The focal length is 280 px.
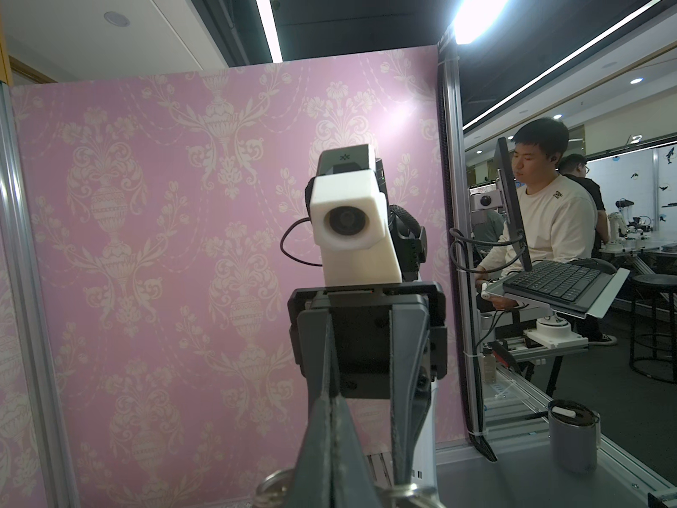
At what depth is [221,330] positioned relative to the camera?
0.69 meters

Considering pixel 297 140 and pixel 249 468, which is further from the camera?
pixel 249 468

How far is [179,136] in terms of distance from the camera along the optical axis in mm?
648

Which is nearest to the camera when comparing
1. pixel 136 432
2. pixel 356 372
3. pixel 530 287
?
pixel 356 372

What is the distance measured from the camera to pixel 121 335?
0.67 m

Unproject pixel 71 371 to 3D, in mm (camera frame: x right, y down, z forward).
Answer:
(-636, 260, 666)

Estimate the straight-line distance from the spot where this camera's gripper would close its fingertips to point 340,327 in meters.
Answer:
0.09

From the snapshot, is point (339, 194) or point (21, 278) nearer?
point (339, 194)

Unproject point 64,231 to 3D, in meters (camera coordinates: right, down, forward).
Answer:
(-0.634, -0.048, 0.641)

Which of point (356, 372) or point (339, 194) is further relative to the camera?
point (356, 372)

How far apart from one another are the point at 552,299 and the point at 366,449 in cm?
54.6

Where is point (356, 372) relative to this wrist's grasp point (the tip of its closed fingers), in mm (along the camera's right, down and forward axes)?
(15, 23, 92)

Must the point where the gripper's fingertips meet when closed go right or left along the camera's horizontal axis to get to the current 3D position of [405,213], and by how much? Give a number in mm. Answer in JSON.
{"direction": "right", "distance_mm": 76}

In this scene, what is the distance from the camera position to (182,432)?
0.70 metres

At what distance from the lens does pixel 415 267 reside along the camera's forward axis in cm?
29.6

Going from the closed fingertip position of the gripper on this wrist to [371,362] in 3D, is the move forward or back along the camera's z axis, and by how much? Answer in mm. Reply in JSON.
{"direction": "forward", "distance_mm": 92}

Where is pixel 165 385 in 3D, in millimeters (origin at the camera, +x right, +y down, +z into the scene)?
(-422, 298, 690)

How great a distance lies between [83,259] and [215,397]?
1.430 ft

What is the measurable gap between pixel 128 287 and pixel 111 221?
14.9cm

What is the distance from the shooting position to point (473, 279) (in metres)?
0.69

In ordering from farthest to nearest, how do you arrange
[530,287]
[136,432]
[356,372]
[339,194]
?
[136,432], [530,287], [356,372], [339,194]

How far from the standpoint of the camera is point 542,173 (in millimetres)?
1208

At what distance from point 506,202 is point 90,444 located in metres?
1.07

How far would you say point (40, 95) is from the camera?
0.61m

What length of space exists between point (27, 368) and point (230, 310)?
0.45 m

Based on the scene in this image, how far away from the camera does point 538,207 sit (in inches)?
47.60

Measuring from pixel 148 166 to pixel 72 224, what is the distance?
0.21 meters
